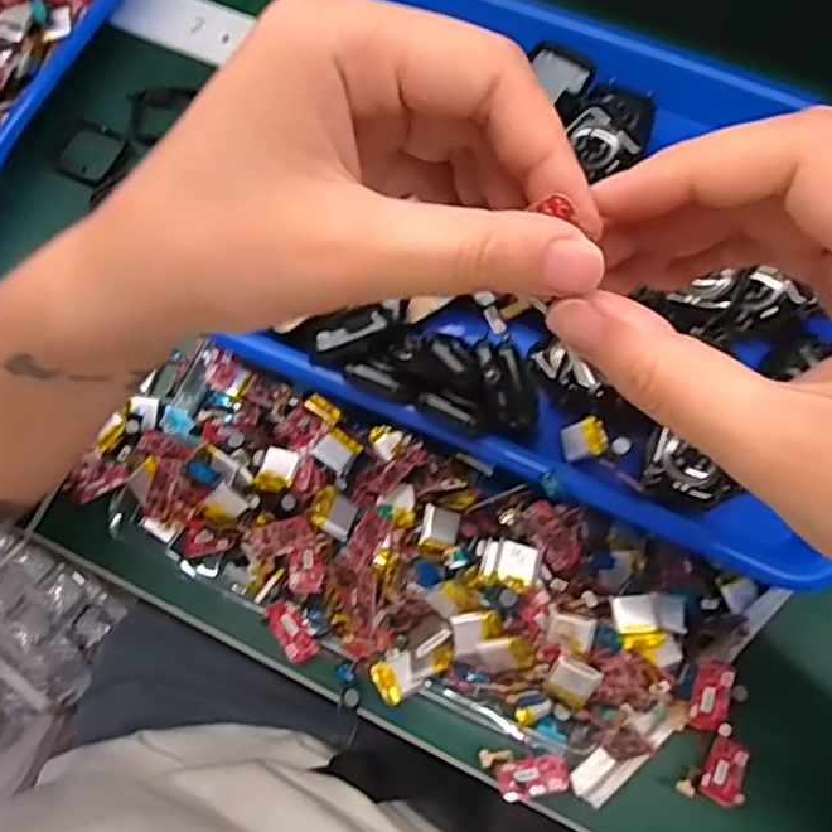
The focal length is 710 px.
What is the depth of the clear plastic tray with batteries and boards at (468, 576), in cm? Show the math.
Endpoints: (78, 471), (750, 762)
Actual span: about 34.0 cm
Span in pixels = sqrt((750 - 78)^2 + (762 - 471)^2) = 732 px
Distance from the camera = focal length * actual span / span in pixels = 710 * 34.0 / 732 = 33.0 cm
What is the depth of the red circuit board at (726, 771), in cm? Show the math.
Endpoints: (737, 741), (718, 805)
Actual span: about 2.9 cm
Span in pixels = sqrt((737 - 718)^2 + (805 - 741)^2) = 67 px
Distance from the camera = focal length * actual span / span in pixels = 710 * 2.9 / 67 = 30.7 cm
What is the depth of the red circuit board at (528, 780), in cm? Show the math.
Endpoints: (495, 786), (568, 769)
Actual span: about 3.2 cm
Span in pixels = sqrt((568 - 495)^2 + (786 - 769)^2) = 75 px
Distance from the camera = focal length * actual span / span in pixels = 710 * 3.2 / 75 = 30.3 cm
